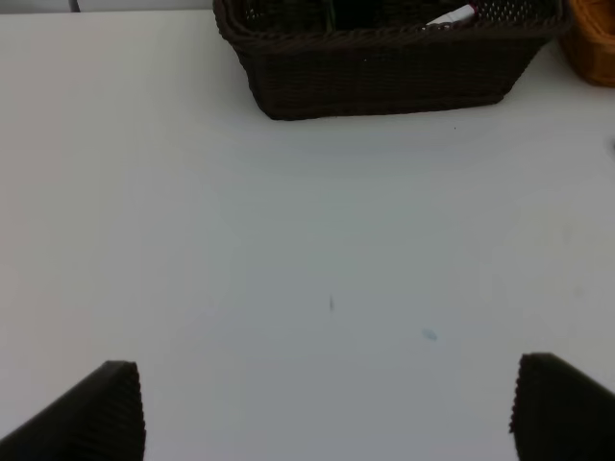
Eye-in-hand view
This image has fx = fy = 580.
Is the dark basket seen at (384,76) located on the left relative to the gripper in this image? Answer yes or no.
no

